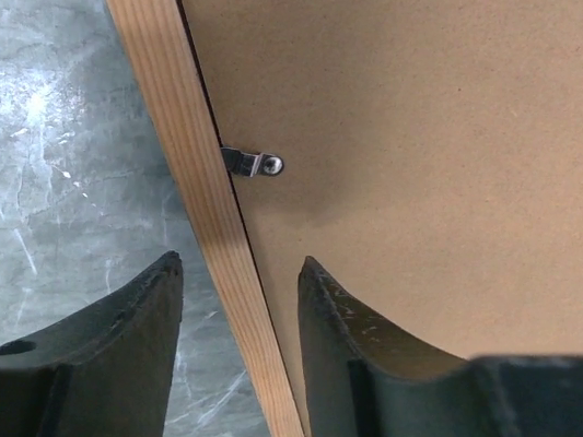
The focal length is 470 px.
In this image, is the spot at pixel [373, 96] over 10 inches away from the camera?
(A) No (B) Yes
A
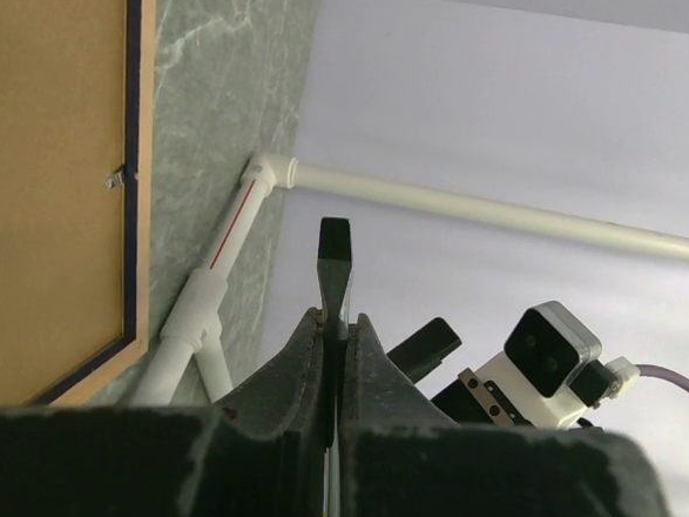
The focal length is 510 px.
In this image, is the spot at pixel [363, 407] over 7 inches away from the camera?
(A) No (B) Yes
A
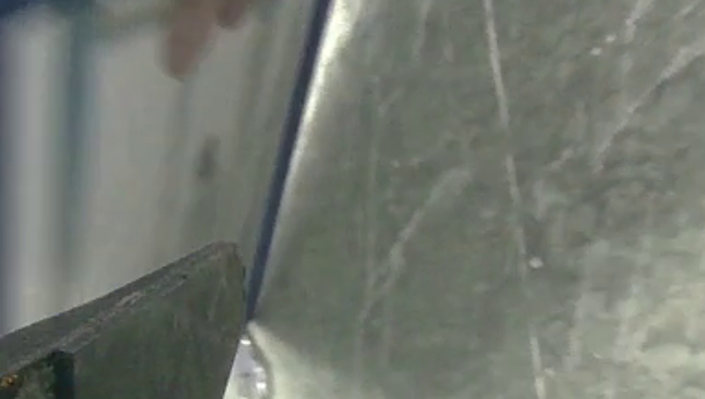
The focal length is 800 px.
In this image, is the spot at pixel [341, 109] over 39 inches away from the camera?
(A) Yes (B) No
B
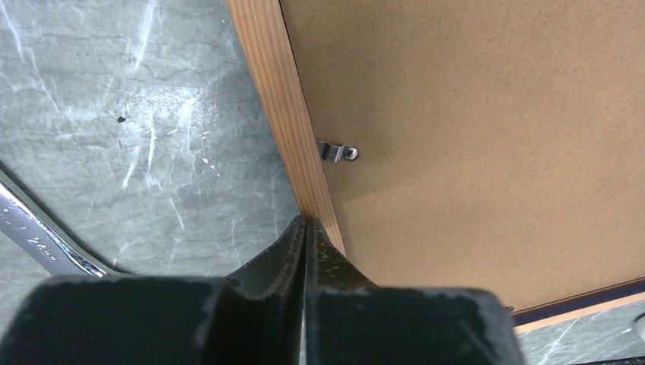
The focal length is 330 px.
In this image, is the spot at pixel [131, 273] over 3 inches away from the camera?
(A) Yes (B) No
A
